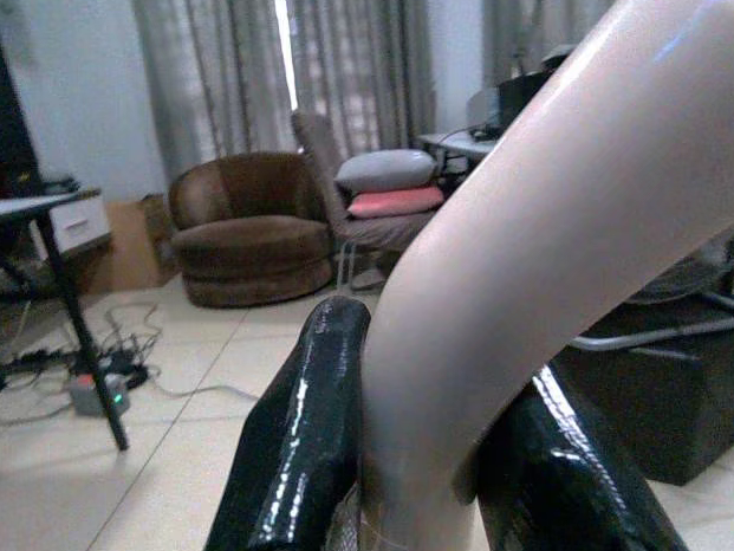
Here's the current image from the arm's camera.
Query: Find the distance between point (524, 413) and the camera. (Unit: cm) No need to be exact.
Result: 6
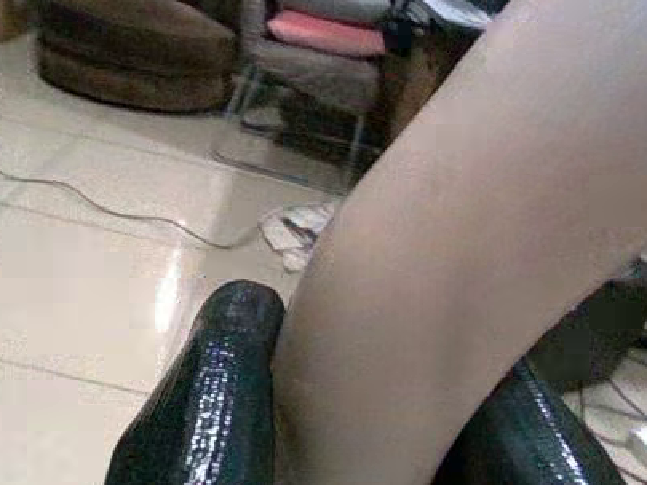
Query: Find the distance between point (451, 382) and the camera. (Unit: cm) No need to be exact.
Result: 6
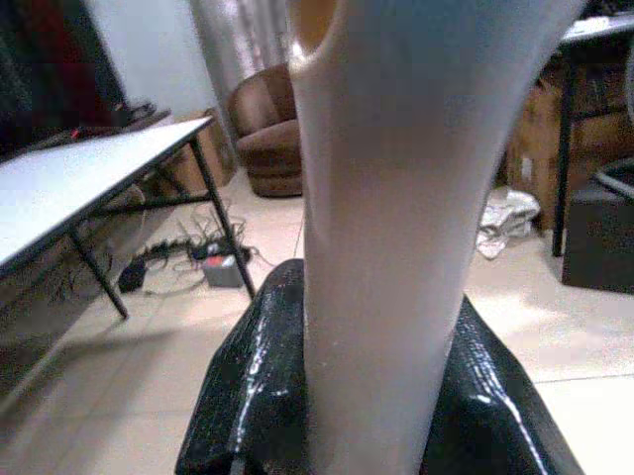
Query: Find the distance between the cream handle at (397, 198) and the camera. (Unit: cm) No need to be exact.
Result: 5
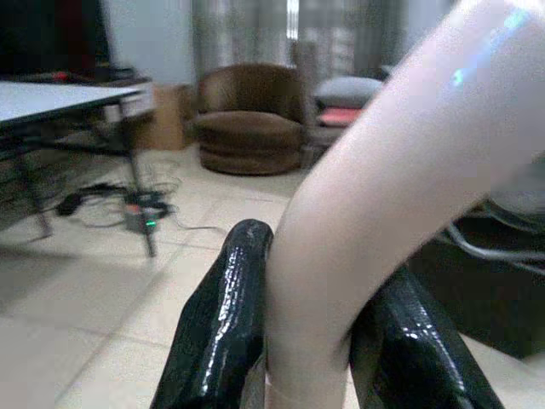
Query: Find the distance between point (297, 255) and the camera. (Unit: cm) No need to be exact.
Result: 6
